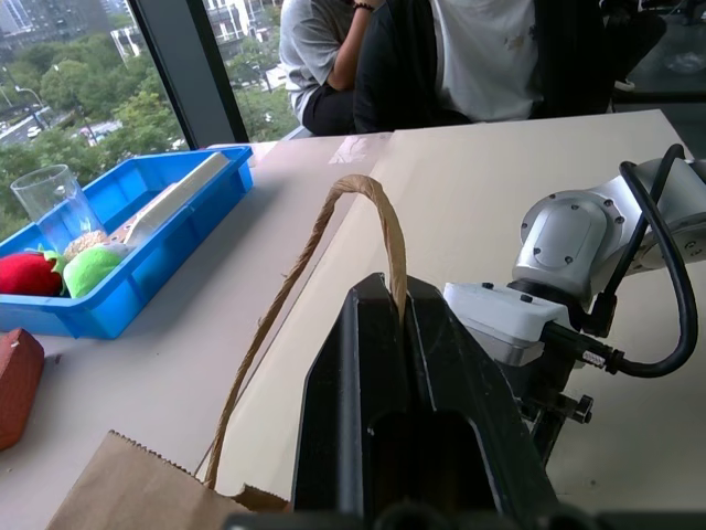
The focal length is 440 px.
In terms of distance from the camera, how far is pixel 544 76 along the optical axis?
85.5cm

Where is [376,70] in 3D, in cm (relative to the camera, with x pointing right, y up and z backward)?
(4.9, 38.7, -85.4)

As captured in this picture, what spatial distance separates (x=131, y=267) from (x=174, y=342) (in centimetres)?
9.0

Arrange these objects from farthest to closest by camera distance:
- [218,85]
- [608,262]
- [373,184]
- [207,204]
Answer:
[218,85], [207,204], [608,262], [373,184]

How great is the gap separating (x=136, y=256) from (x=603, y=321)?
40.4 cm

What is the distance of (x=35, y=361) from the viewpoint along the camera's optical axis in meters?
0.39

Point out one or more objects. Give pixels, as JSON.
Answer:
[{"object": "table", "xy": [485, 177]}]

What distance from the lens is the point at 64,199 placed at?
1.601 feet

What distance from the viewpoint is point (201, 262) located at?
503 millimetres

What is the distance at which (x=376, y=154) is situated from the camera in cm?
67.2

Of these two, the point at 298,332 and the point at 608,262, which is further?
the point at 298,332

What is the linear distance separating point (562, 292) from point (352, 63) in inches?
39.45

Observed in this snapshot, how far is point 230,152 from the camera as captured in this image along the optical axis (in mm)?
634

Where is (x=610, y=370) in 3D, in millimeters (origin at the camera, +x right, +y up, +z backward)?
(111, -44, -186)

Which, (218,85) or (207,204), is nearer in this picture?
(207,204)

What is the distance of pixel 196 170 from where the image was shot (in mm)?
561

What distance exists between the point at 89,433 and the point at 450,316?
0.36 metres

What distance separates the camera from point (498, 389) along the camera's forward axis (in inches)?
2.55
